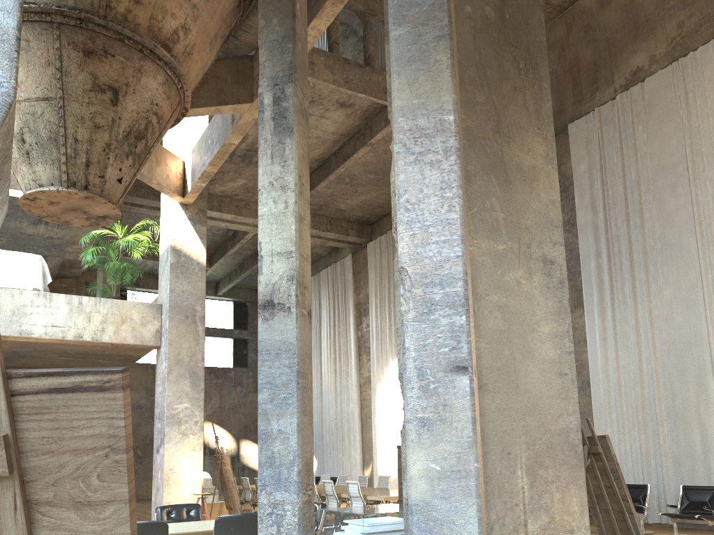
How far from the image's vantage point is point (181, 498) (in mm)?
9068

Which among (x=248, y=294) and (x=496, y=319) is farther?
(x=248, y=294)

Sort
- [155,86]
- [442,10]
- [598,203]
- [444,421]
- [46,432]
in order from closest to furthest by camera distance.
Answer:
[46,432] < [444,421] < [442,10] < [155,86] < [598,203]

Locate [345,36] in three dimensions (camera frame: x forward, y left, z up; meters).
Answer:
(19.09, 0.33, 6.71)

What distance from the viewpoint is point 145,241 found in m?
10.8

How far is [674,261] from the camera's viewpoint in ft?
37.8

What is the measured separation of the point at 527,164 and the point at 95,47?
3536 mm

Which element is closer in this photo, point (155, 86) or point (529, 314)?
point (529, 314)

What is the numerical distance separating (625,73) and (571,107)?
1.41 metres

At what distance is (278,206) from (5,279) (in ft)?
23.0

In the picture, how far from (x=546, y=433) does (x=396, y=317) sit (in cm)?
128

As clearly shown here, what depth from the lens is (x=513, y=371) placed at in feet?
13.0

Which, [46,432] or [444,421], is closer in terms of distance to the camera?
[46,432]

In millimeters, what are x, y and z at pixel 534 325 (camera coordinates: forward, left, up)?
(4159, -1206, -394)

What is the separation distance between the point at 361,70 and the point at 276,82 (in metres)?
8.70

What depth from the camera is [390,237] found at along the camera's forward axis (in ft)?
66.2

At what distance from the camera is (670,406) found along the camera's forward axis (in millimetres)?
11061

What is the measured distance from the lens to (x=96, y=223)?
5.87 meters

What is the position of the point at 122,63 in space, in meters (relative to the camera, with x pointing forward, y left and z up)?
(5.34, 1.94, 1.66)

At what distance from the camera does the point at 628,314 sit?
40.1 feet

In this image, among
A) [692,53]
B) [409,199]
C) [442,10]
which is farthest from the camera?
[692,53]

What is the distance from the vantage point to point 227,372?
27.3 m

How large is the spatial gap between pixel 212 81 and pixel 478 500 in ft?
21.9
